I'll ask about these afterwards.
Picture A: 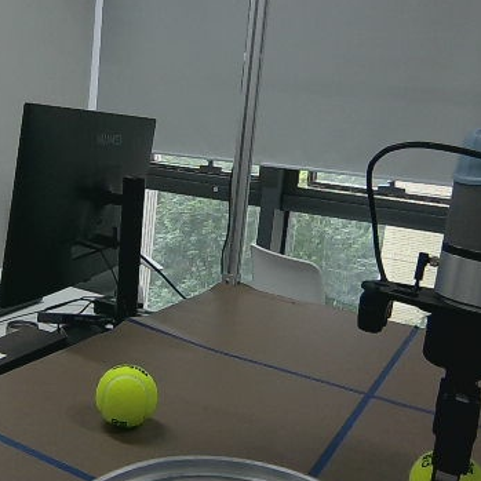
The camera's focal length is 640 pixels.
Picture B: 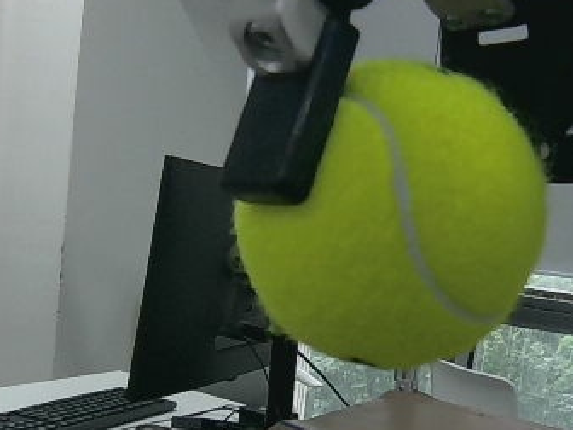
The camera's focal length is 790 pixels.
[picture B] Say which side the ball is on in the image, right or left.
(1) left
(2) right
2

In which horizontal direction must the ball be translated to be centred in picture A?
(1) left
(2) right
2

